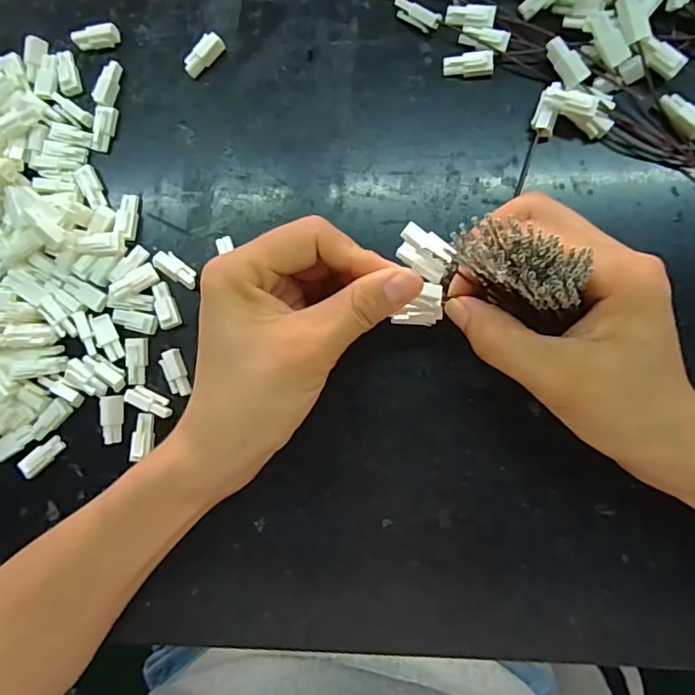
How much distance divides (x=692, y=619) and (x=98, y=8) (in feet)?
1.48

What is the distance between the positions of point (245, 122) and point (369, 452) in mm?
191

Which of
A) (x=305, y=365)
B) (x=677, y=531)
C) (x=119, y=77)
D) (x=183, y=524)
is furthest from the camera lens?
(x=119, y=77)

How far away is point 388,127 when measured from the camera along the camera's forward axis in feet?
0.92

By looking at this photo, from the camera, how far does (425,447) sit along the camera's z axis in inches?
10.77

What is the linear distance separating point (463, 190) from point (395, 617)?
0.22 meters

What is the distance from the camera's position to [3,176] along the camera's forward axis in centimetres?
27.5

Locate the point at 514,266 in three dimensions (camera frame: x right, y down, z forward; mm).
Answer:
(61, -30, 195)

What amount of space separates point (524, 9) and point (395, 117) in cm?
8.4

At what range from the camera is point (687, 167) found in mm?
266

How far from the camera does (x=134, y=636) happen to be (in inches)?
11.47

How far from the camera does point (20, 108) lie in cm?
28.0

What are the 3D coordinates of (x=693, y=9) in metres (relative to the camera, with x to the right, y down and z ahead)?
(0.171, -0.167, 0.257)

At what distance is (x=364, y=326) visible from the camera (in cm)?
21.4

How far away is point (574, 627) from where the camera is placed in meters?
0.27

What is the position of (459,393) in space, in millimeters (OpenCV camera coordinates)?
(56, 23, 271)

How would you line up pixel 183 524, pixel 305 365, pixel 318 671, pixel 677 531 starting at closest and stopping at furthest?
pixel 305 365 → pixel 183 524 → pixel 677 531 → pixel 318 671

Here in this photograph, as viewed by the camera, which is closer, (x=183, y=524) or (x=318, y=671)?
(x=183, y=524)

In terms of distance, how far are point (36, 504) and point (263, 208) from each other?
207 millimetres

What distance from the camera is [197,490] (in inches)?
8.62

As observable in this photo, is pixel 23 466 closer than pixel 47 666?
No

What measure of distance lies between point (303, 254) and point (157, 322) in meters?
0.11
